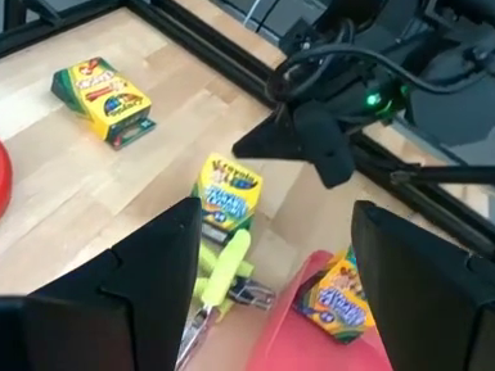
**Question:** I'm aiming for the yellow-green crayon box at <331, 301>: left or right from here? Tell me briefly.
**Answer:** From what I can see, right.

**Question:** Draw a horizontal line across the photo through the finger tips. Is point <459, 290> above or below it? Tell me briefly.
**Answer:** In the photo, point <459, 290> is below the finger tips.

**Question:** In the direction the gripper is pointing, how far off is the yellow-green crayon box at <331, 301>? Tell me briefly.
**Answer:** 9.6 in or so.

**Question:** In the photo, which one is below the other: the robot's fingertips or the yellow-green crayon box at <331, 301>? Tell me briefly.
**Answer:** In the photo, the yellow-green crayon box at <331, 301> is below the robot's fingertips.

